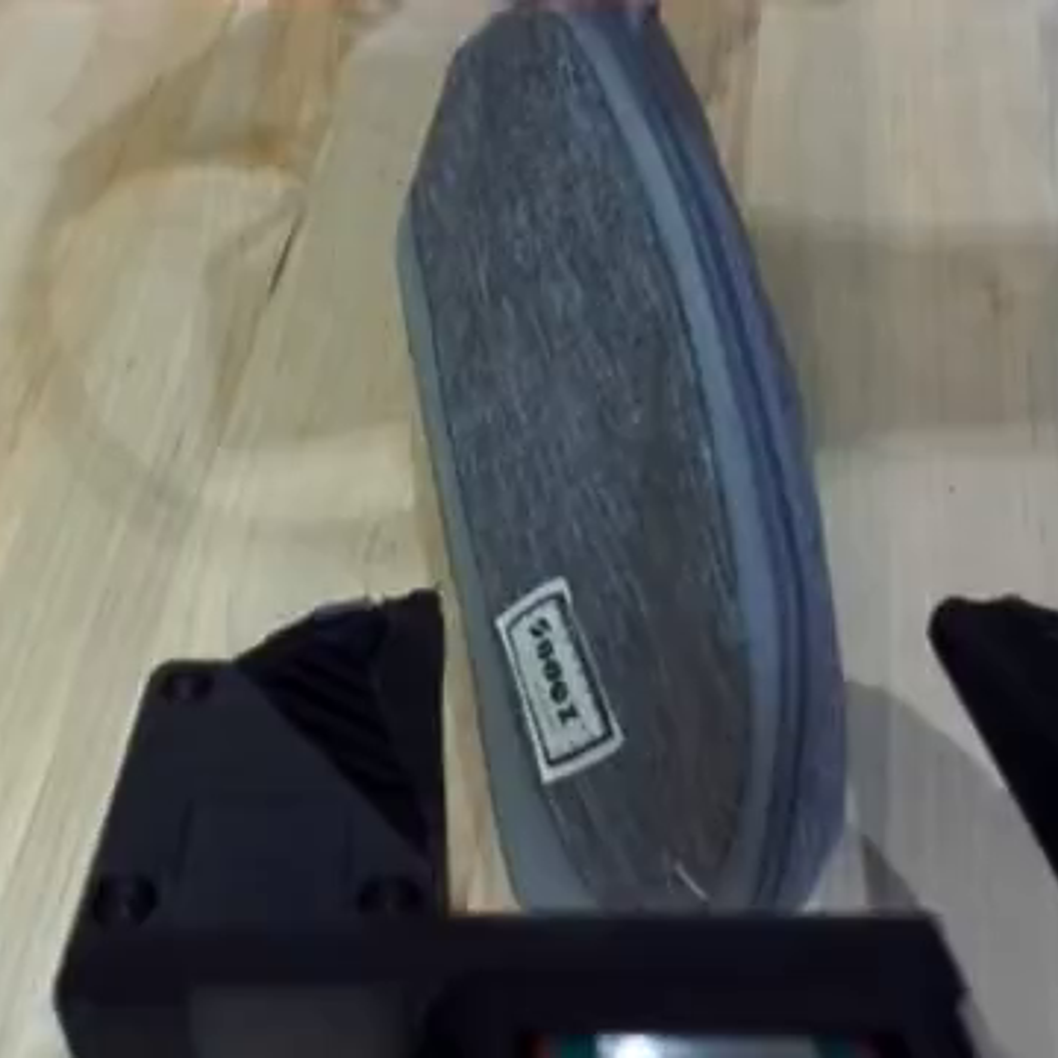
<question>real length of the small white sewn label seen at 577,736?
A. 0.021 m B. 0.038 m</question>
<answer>B</answer>
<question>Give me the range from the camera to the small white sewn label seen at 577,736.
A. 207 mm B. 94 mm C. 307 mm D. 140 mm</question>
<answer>A</answer>
